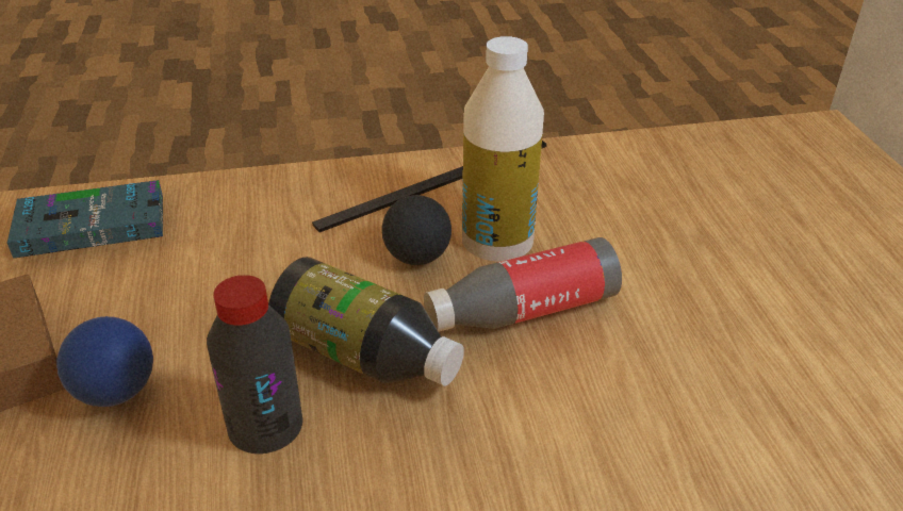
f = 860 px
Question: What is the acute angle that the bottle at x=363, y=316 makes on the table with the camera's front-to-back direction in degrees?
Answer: About 59°.

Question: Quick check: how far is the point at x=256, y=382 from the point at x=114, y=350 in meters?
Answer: About 0.108 meters.

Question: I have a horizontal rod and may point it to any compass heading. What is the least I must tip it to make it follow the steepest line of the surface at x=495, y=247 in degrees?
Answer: About 89°.

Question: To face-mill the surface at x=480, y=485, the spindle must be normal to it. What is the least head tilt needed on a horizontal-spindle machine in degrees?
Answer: About 90°.

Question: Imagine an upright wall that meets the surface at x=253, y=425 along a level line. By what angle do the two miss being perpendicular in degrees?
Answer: About 90°.

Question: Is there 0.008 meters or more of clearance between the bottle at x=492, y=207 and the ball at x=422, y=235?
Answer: Yes.

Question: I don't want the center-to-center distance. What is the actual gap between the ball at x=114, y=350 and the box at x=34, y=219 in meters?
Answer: About 0.146 meters.

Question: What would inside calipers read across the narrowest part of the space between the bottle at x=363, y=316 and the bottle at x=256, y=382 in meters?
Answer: About 0.032 meters.

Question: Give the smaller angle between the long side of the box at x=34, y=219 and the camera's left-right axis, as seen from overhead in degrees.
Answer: About 15°.

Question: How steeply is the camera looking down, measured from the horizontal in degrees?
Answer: About 38°.

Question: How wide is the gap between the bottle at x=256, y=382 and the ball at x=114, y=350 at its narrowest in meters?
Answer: About 0.056 meters.

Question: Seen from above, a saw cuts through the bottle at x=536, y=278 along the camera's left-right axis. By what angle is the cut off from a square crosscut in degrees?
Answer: About 68°.

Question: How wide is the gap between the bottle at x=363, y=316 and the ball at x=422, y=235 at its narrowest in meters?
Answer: About 0.058 meters.

